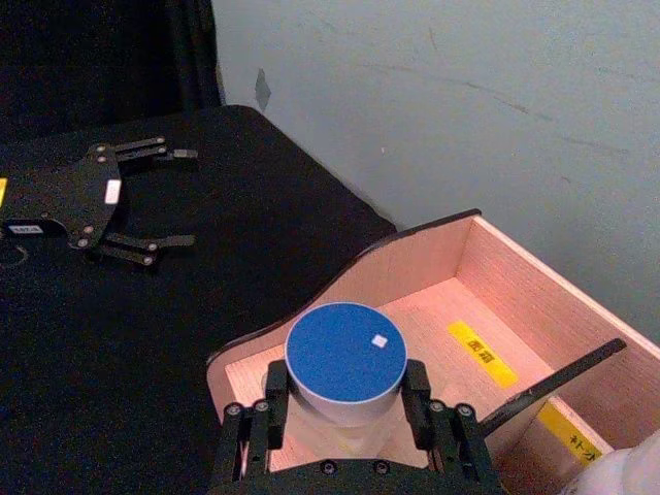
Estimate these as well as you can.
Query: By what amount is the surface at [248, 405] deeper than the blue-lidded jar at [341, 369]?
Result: 6.6 cm
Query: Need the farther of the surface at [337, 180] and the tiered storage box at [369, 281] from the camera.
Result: The surface at [337, 180]
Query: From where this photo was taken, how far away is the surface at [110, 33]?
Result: 72.2 cm
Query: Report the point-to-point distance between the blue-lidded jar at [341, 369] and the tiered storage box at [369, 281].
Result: 10.6 cm
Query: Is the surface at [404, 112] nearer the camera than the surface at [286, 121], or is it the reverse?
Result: The surface at [404, 112]
